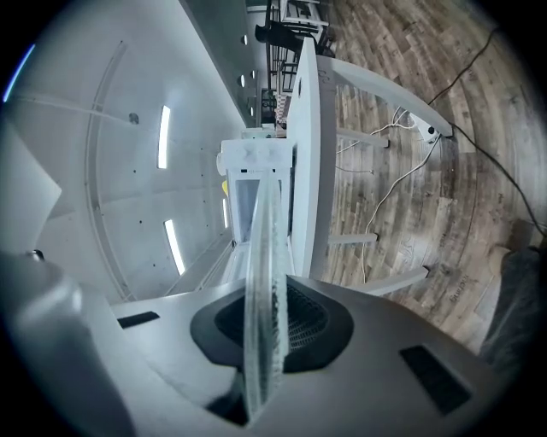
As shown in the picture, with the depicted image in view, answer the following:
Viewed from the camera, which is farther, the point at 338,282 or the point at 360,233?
the point at 338,282

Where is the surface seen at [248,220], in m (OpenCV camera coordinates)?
(-0.154, 0.032, 0.717)

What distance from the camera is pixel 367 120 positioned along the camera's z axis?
2.667ft

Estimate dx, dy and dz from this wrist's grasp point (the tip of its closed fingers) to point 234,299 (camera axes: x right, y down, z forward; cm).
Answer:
(-1.8, -0.2, -3.9)

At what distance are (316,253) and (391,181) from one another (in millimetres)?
844

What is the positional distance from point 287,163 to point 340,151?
4.379ft

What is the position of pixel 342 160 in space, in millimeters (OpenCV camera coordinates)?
(779, -644, 1346)

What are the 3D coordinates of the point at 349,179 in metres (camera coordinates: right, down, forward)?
(0.784, -0.377, 1.244)

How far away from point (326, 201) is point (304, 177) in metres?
0.079

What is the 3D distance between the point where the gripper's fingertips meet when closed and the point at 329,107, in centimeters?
34.0

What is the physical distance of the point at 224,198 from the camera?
17.135 feet

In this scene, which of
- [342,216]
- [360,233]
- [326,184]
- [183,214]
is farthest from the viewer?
[183,214]

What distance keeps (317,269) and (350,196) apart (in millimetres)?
1152

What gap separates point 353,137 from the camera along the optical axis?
0.674 metres

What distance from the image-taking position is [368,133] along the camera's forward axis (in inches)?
33.12

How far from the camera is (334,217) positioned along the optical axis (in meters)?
1.606

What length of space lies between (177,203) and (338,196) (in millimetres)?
3641

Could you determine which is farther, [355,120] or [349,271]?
[349,271]

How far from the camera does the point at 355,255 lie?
3.708 feet

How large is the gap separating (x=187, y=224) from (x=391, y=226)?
428.6 cm

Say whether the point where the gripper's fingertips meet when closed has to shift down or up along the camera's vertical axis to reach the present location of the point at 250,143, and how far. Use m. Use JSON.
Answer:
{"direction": "up", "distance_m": 0.280}

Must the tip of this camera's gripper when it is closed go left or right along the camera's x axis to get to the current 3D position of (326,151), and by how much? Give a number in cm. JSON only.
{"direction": "right", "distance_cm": 11.7}

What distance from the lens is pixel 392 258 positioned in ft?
2.219

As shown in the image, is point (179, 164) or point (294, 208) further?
point (179, 164)

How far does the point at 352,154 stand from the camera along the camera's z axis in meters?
1.130

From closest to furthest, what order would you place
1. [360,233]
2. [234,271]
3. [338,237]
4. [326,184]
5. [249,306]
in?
[249,306]
[326,184]
[234,271]
[338,237]
[360,233]

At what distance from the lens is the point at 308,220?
28.8cm
